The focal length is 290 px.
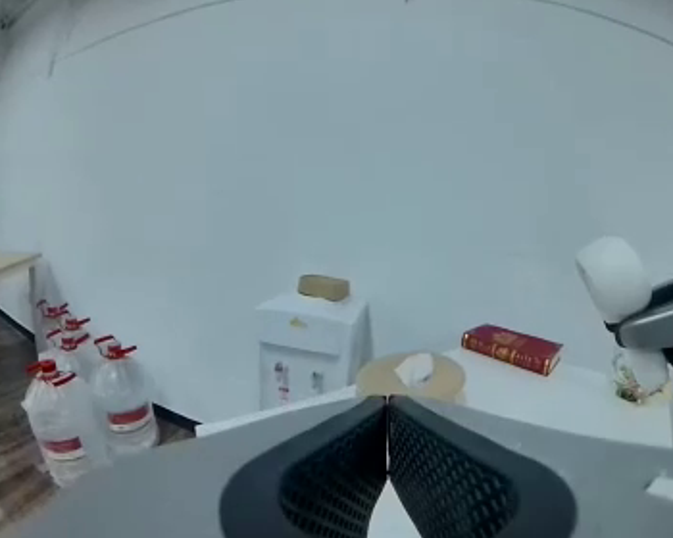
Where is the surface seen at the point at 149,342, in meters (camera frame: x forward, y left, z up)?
(1.363, 0.941, -0.371)

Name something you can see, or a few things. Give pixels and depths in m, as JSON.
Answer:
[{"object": "white cup", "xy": [610, 279], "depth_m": 0.159}]

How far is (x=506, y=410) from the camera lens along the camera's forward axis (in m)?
0.505

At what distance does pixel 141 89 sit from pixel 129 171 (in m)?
0.433

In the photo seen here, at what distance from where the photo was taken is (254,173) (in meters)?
1.118

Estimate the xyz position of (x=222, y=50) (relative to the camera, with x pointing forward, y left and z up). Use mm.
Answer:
(1112, 556, 968)

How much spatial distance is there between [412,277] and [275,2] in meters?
1.349

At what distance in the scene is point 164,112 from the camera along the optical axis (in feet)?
3.986

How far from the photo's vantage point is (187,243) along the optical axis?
1.233 m

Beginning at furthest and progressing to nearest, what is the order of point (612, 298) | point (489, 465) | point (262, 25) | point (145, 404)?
1. point (145, 404)
2. point (262, 25)
3. point (612, 298)
4. point (489, 465)

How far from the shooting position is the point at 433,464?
7.3 centimetres

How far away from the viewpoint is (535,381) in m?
0.609

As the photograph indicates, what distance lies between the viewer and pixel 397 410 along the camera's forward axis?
96mm

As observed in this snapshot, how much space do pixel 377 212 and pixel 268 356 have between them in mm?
598

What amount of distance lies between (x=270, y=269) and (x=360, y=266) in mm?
357

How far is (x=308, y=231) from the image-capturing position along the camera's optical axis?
108.4 cm

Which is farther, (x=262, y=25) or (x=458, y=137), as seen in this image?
(x=262, y=25)

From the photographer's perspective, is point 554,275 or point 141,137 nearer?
point 554,275
